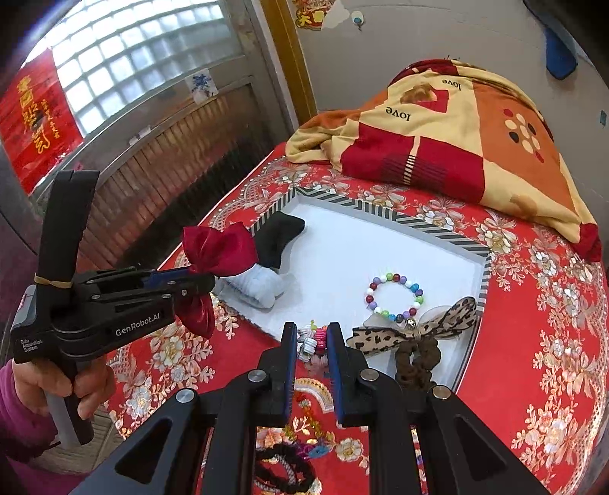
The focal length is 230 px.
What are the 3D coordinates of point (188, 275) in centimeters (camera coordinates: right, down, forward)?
(-10.4, 0.5, 18.7)

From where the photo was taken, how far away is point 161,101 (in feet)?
1.116

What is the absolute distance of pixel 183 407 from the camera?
0.055 meters

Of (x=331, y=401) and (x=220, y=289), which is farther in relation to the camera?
(x=220, y=289)

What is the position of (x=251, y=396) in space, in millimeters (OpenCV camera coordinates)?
(-18, 41, 67)

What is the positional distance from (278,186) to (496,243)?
16.56 inches

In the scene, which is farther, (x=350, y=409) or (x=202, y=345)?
(x=202, y=345)

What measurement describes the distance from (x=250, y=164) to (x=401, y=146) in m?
0.459

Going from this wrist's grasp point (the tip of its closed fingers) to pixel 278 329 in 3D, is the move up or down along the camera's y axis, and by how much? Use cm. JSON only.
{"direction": "down", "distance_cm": 3.7}

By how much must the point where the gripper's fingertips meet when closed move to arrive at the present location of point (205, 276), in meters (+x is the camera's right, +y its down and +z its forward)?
(-0.091, -0.031, 0.065)

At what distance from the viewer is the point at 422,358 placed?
0.202m

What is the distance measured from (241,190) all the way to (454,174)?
1.424ft

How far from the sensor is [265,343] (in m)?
0.275

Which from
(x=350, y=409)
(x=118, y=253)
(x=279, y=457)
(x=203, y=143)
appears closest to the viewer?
(x=350, y=409)

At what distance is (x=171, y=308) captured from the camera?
0.444ft

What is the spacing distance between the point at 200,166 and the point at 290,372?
595 millimetres

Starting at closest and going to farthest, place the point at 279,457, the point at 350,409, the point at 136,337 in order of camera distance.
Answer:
the point at 350,409
the point at 136,337
the point at 279,457

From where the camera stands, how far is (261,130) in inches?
24.96

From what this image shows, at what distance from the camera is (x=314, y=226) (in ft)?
1.209

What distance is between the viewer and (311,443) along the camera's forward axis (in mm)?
196

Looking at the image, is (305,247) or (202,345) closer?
(202,345)

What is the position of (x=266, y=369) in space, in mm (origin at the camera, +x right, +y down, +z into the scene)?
(-15, 38, 82)

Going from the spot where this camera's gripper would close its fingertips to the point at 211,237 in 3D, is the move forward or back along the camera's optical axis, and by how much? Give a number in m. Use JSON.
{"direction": "forward", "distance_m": 0.070}

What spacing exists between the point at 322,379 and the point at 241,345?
112 millimetres

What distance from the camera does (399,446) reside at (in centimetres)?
4.3

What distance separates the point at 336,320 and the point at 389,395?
209mm

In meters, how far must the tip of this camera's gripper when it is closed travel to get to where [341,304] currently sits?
0.158
